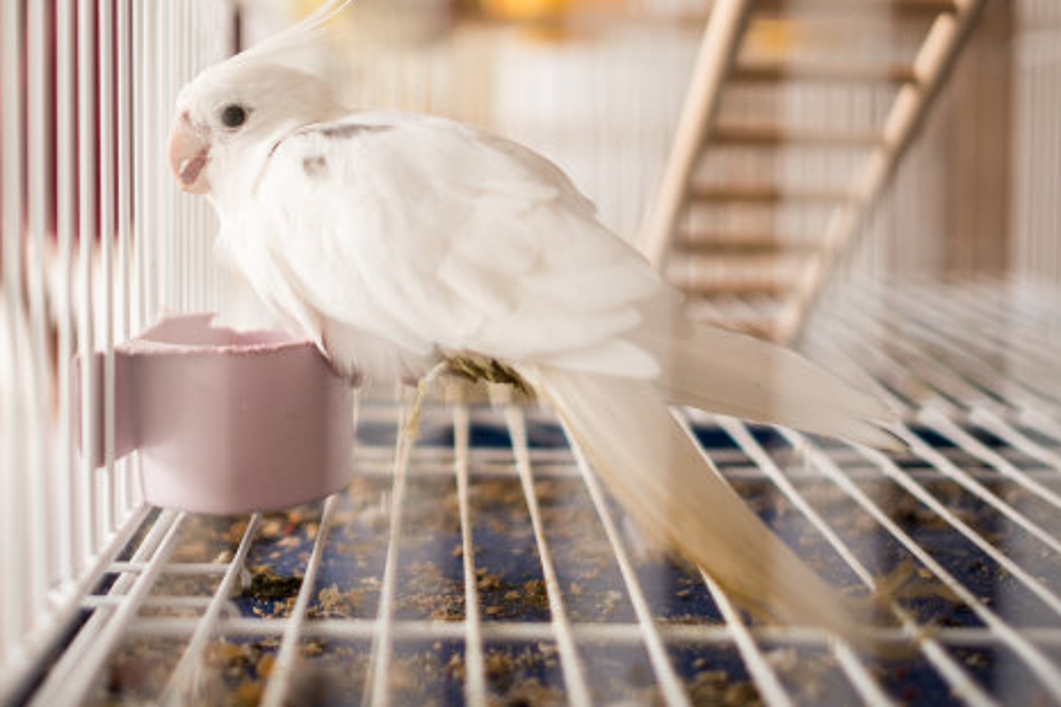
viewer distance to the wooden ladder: 59 centimeters
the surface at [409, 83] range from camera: 53 centimeters
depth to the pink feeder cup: 48 centimeters
